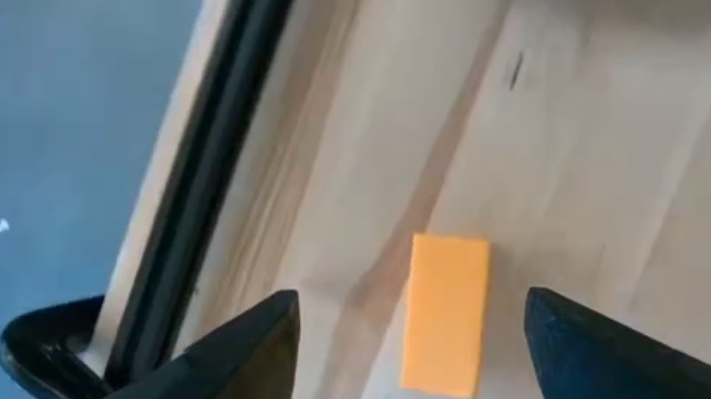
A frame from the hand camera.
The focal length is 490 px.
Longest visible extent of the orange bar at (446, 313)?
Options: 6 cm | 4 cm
6 cm
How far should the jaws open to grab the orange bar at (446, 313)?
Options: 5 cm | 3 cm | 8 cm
3 cm
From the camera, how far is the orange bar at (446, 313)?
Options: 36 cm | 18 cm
18 cm
